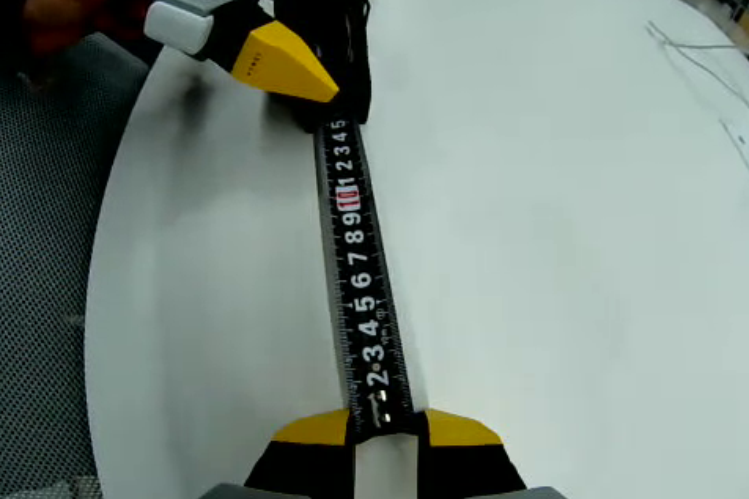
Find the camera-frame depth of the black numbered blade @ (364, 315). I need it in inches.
around 4.7 in
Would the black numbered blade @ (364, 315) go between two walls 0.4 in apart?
no
